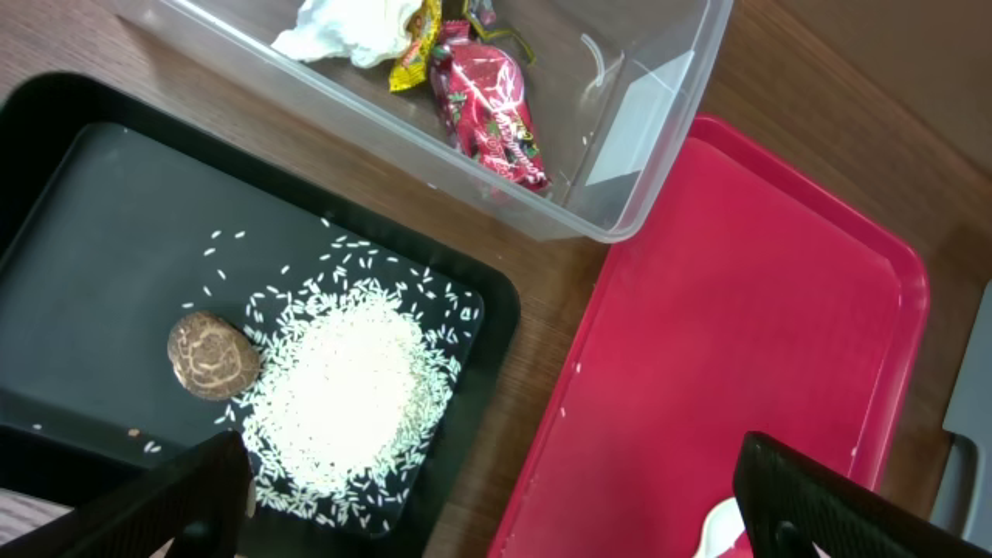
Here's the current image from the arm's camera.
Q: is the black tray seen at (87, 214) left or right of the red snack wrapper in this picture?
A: left
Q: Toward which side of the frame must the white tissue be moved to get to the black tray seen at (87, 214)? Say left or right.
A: left
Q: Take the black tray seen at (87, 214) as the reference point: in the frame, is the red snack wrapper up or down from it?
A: up
